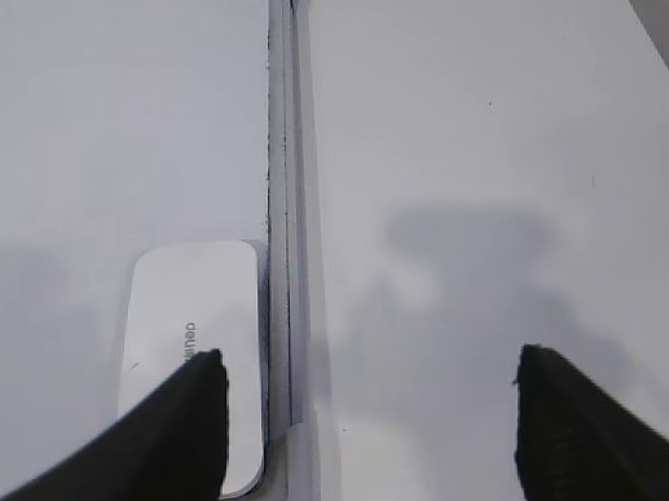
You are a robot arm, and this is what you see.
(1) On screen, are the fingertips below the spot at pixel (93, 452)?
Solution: No.
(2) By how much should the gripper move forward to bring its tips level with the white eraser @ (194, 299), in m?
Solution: Depth-wise, along the approach, the white eraser @ (194, 299) lies in front of the fingers by 0.172 m.
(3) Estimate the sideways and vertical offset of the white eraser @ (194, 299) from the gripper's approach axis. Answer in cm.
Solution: The in-plane displacement from the gripper axis to the white eraser @ (194, 299) amounts to 8.2 cm to the left and 7.2 cm down.
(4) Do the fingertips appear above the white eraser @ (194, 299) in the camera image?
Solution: No.
